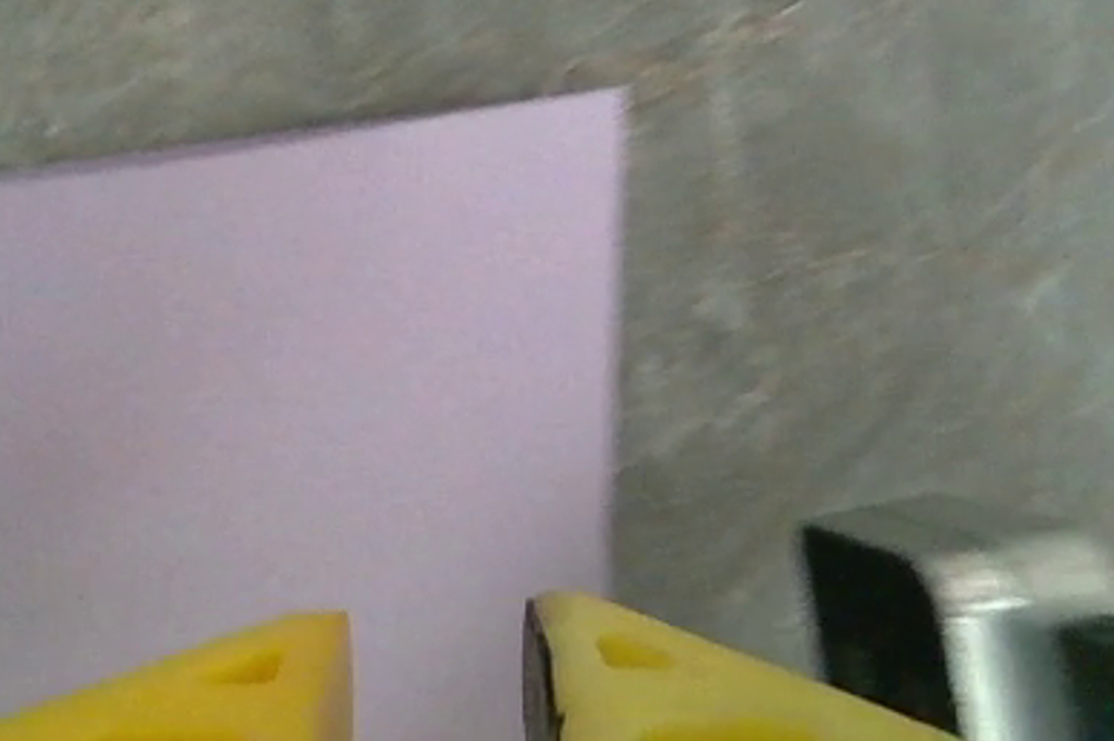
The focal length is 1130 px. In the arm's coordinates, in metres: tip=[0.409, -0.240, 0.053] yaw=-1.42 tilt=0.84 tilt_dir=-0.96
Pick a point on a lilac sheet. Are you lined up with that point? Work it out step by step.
Lilac sheet: at (239, 380)
Going straight down, the gripper lands at: (189, 537)
Gap right in the picture ≈ 0.007 m
Gap up in the picture ≈ 0.016 m
Picture right, in the arm's axes = (cos(yaw), sin(yaw)) = (cos(-1.42), sin(-1.42)) = (0.150, -0.989)
Picture up, in the arm's axes = (-sin(yaw), cos(yaw)) = (0.989, 0.150)
Move = gap right × picture right + gap up × picture up = 0.007 × (0.150, -0.989) + 0.016 × (0.989, 0.150) = (0.017, -0.005) m
Goal = tip + move = (0.409, -0.240) + (0.017, -0.005) = (0.426, -0.245) m
Distance to move = √(0.017² + (-0.005)²) = 0.018 m
Lined up (within 0.02 m)? 0.018 < 0.02, so yes
